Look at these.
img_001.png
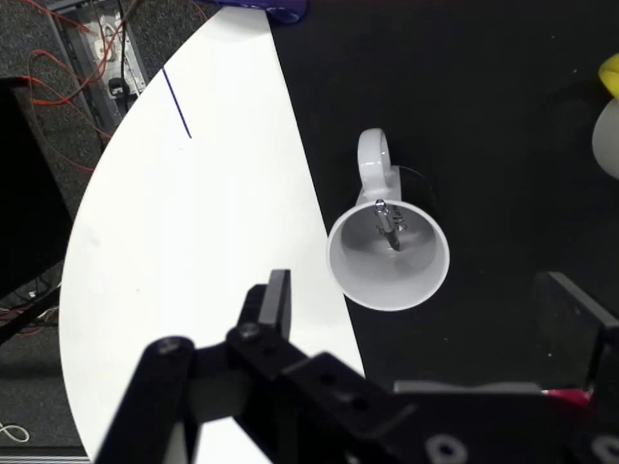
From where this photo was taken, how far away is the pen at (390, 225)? 35.8 centimeters
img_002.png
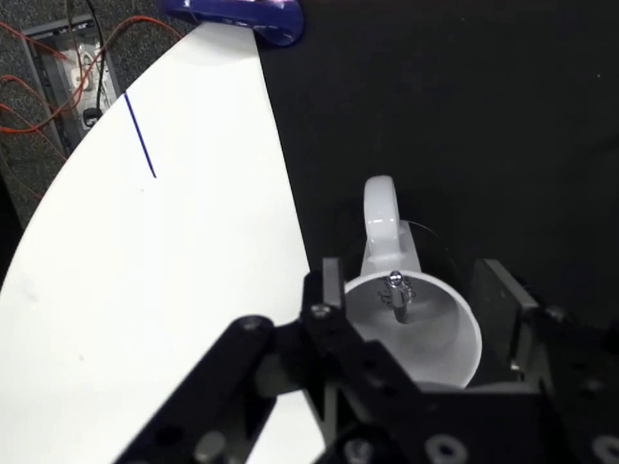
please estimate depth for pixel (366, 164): 33.0 centimeters
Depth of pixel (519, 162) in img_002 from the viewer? 31.3 centimeters
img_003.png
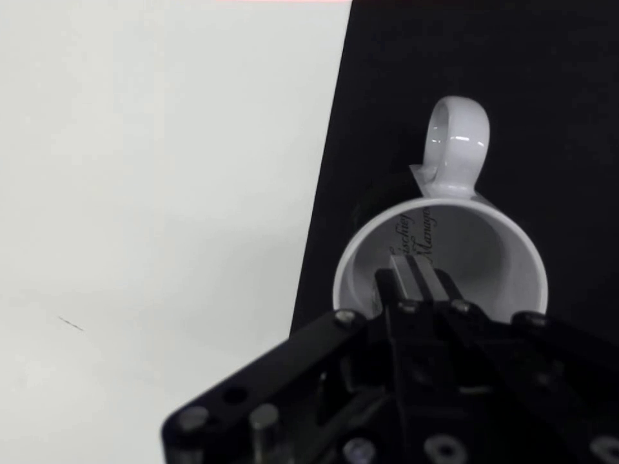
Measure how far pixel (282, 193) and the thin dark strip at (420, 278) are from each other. 16.9 centimeters
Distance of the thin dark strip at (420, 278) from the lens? 14.8 centimeters
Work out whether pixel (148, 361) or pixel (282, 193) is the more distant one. Pixel (148, 361)
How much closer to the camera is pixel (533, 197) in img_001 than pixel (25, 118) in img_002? 76.1 centimeters
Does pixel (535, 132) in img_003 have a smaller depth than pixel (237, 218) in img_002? Yep
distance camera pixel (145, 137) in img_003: 30.5 centimeters
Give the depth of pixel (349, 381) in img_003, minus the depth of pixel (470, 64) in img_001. -24.2 centimeters
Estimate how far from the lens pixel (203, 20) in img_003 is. 27.6 centimeters
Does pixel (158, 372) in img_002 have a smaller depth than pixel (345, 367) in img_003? Nope
